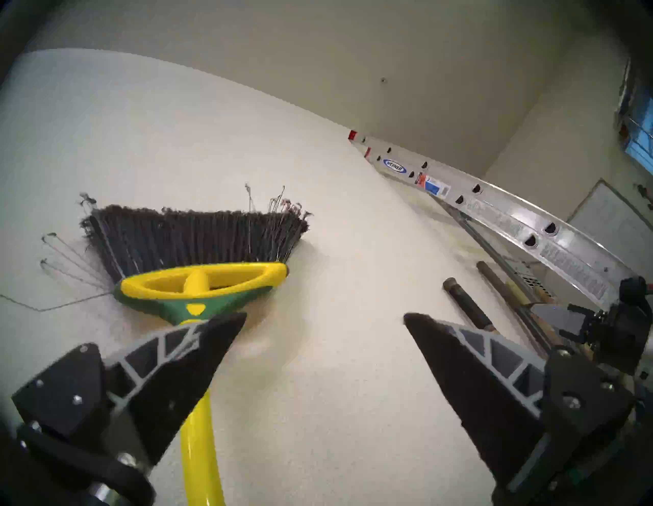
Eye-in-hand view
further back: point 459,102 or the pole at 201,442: Point 459,102.
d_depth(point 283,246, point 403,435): 13.3 centimetres.
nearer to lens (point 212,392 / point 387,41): Point 212,392.
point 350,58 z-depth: 176.1 centimetres.
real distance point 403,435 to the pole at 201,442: 28.0 centimetres.
